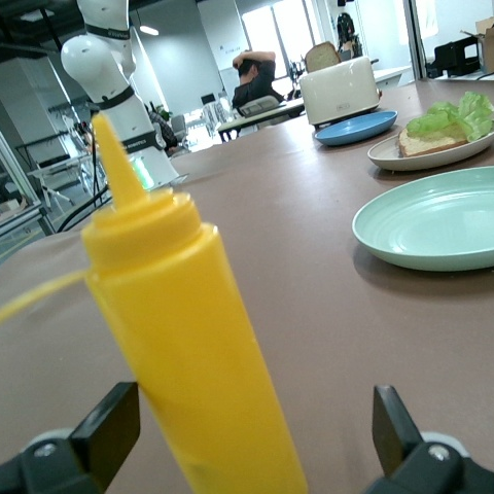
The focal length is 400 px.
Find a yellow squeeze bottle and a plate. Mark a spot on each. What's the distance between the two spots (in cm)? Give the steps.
Yellow squeeze bottle: pixel (162, 283), depth ≈ 11.7 cm
Plate: pixel (486, 216), depth ≈ 37.5 cm
Offset across the image ≈ 22.9 cm
Depth offset = 37.5 − 11.7 = 25.8 cm
Straight-line distance = √(offset across the image² + depth offset²) = √(22.9² + 25.8²) = 34.5 cm
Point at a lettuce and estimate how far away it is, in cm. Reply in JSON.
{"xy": [474, 108], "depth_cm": 61.3}
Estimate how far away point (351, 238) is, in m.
0.434
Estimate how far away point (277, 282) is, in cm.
39.1
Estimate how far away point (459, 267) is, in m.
0.292
